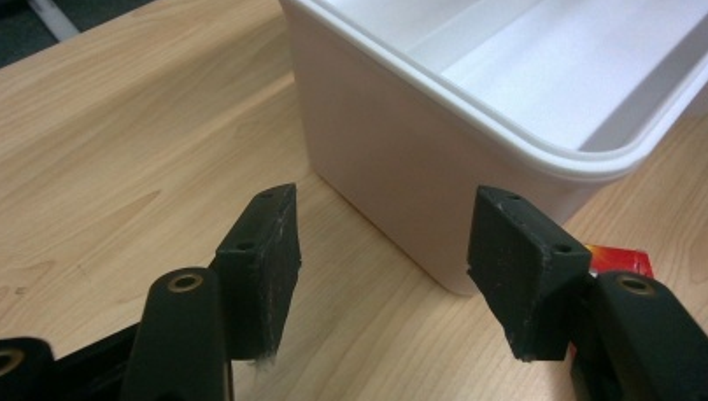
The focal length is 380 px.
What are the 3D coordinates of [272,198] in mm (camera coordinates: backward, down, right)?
(-97, 0, -21)

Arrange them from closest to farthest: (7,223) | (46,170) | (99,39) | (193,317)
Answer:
1. (193,317)
2. (7,223)
3. (46,170)
4. (99,39)

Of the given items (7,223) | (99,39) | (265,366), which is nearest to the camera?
(265,366)

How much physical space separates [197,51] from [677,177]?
1.258 feet

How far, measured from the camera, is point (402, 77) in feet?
0.42

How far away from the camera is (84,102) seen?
0.29m

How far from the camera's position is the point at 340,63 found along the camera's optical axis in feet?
0.49

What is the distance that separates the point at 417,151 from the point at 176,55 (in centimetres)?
27.0

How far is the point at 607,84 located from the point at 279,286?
159 millimetres

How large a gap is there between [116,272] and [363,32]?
196 mm

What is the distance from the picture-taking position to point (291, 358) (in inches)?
7.83

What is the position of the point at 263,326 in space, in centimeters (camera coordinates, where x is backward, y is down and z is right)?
(-7.6, 2.5, -1.8)

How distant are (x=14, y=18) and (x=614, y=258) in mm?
1832

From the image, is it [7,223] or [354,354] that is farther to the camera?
[7,223]

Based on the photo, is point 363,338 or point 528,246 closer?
point 528,246

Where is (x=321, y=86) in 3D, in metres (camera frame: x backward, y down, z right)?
(-0.175, -0.052, -0.015)

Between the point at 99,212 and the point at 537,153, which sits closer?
the point at 537,153

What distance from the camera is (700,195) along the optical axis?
260 mm

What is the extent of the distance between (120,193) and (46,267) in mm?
59

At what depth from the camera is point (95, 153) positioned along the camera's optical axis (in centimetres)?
26.7

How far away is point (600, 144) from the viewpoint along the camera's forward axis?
0.14 m

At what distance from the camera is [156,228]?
0.24 meters

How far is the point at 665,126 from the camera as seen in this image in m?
0.11
